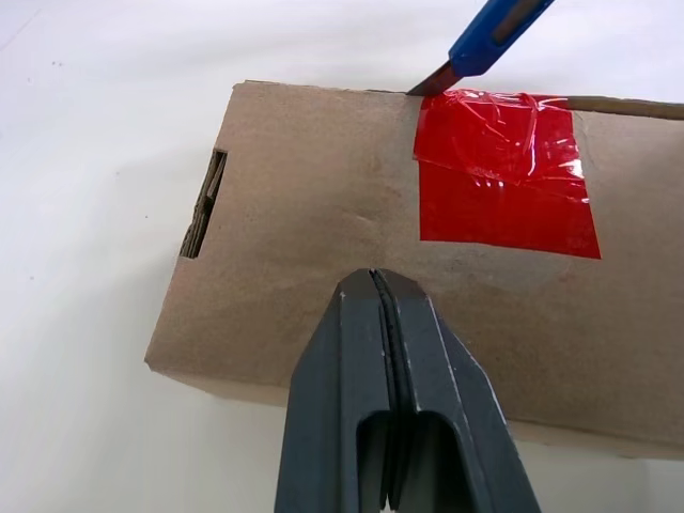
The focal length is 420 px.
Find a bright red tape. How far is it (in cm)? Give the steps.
Position in the image: (502, 181)
Opposite edges: (419, 161), (583, 178)
Apparent size = √((583 - 419)² + (178 - 161)²) = 165 px
True size ≈ 4.5 cm
Distance = focal length · true size / apparent size = 420 · 4.5 / 165 = 11.5 cm
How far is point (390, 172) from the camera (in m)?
0.118
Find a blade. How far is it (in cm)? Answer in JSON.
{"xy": [442, 79], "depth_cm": 12.7}
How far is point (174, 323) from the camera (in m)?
0.098
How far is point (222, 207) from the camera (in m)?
0.114
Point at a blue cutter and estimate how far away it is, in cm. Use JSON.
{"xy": [502, 20], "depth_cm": 11.3}
